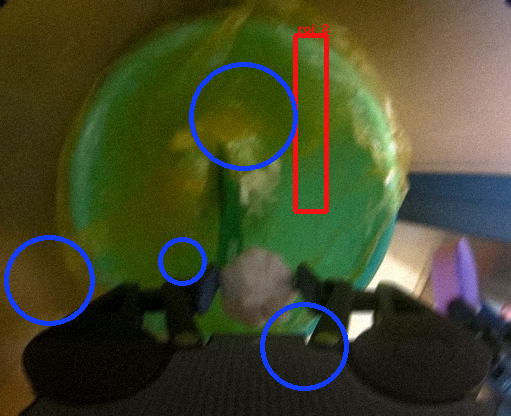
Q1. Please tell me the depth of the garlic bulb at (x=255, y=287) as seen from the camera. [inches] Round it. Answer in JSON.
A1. {"answer_in": 5}

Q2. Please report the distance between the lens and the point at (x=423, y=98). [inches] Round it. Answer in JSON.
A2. {"answer_in": 7}

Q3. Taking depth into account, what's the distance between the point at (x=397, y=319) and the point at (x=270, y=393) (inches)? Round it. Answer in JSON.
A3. {"answer_in": 2}

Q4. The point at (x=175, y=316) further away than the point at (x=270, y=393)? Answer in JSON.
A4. {"answer": true}

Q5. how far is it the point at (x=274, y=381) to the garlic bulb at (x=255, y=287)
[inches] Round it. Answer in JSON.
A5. {"answer_in": 3}

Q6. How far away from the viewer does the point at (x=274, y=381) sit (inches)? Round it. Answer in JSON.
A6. {"answer_in": 2}

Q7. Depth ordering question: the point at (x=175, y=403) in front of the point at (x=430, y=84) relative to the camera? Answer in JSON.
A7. {"answer": true}

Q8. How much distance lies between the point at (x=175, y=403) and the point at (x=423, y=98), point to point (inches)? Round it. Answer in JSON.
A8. {"answer_in": 12}

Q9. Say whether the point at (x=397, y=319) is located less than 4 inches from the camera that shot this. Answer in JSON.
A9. {"answer": true}

